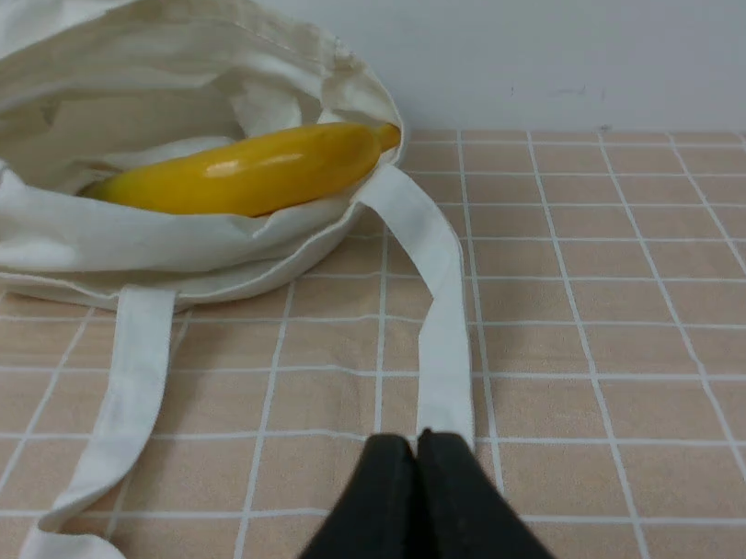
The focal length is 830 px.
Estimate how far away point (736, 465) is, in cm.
34.0
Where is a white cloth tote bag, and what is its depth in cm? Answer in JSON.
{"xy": [58, 236], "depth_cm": 35.6}
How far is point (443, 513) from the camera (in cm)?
9.2
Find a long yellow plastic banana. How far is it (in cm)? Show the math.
Location: (242, 176)
Edges: (235, 143), (252, 217)
Size in the image = sqrt((252 - 235)^2 + (217 - 143)^2) = 76 px
Physical size ≈ 3.8 cm
Distance from the camera = focal length * physical size / size in the image = 830 * 3.8 / 76 = 41.5 cm
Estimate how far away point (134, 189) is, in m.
0.422
